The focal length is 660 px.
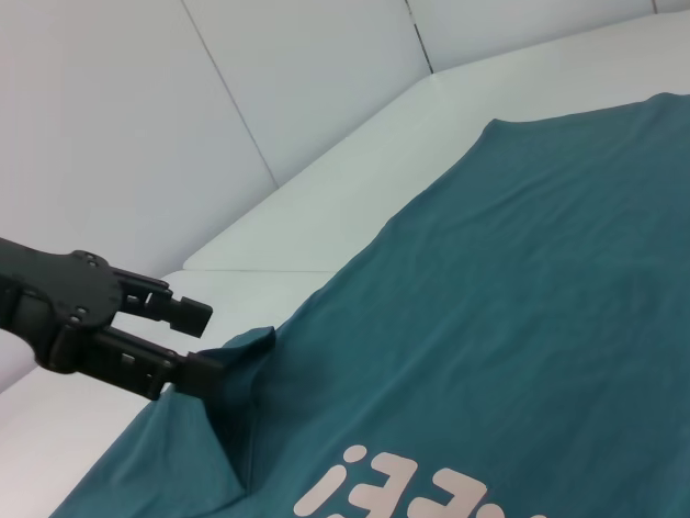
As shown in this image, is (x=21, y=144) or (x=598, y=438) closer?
(x=598, y=438)

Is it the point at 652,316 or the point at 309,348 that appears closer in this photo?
the point at 652,316

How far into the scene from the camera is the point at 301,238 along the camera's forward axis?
0.74 metres

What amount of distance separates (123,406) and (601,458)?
0.41 meters

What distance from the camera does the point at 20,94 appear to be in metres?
0.76

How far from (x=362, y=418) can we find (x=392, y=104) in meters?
0.79

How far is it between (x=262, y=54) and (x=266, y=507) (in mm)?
736

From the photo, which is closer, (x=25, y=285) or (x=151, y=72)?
(x=25, y=285)

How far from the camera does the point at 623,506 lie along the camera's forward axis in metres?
0.27

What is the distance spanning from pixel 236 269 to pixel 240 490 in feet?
1.27

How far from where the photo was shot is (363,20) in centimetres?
107.6

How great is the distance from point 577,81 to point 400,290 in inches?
16.38

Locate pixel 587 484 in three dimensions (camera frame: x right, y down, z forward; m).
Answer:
(0.105, 0.098, 0.289)

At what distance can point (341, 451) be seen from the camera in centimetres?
38.2

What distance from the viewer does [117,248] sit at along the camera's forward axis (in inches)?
33.15

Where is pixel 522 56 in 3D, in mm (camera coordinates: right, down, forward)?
(264, -301, 995)

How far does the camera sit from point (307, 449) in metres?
0.40

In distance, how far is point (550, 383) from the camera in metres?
0.36

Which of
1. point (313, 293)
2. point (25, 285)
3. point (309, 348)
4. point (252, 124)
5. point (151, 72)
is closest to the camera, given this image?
point (25, 285)

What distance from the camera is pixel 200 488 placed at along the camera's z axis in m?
0.41

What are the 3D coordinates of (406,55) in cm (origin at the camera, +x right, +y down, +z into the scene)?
(10.5, -34.8, 114.1)

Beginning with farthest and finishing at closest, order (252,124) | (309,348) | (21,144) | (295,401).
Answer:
(252,124) > (21,144) > (309,348) > (295,401)

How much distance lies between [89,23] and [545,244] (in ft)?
2.00
